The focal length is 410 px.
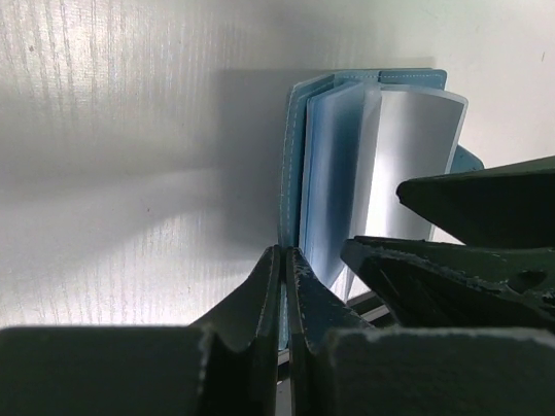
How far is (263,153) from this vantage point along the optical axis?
6.96 inches

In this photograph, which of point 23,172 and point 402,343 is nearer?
point 402,343

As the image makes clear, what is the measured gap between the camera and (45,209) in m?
0.130

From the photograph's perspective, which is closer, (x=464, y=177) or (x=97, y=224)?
(x=97, y=224)

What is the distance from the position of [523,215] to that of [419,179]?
0.144ft

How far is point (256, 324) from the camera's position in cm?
7.8

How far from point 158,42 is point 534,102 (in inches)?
12.94

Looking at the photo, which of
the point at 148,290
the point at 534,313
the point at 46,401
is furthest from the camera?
the point at 148,290

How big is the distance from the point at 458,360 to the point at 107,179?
13.2 cm

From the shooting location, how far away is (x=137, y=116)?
5.43 inches

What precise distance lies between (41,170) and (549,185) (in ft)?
0.566

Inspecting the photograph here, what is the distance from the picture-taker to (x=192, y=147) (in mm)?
155

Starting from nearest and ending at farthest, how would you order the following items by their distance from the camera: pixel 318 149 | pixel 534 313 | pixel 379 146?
pixel 534 313, pixel 318 149, pixel 379 146

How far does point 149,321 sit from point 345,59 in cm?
14.6

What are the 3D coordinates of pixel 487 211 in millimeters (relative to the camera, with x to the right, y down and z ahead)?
(88, 1, 166)

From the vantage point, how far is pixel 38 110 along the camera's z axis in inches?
4.71

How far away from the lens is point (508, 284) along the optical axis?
10.8 centimetres

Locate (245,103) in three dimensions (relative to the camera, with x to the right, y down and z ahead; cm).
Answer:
(-1.3, -4.2, 16.3)

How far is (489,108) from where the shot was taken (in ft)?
0.951

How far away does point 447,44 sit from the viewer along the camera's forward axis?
0.231 metres

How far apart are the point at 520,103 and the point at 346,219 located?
0.754 feet

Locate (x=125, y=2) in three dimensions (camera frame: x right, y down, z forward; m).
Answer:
(-0.047, -0.063, 0.123)

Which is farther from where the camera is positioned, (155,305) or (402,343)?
(155,305)
